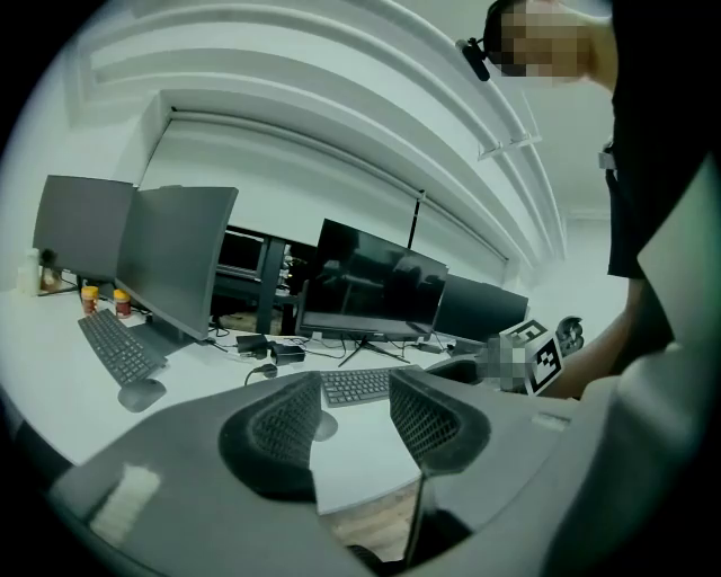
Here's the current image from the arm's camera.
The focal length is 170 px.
Input: Given the spot at (402, 249) and the spot at (269, 212), return the one closer to the camera.
Output: the spot at (402, 249)
Input: How far off is the spot at (269, 212) from the keyboard seen at (356, 388), in inches? A rough figure will do.
Output: 35 in
Input: Depth-wise, the keyboard seen at (356, 388) or the spot at (323, 154): which comes first?
Output: the keyboard seen at (356, 388)
Input: Can you tell how far the spot at (243, 371) is from the camera, in inches? A rough figure will do.
Output: 15 in
Input: Judging from the image, how far is the spot at (243, 371) from the spot at (402, 249), in inches? A rough figure will do.
Output: 26 in
Input: How much extra distance from the camera does the spot at (261, 178) have compared with the spot at (210, 284), in inches? A rough figure will do.
Output: 18 in
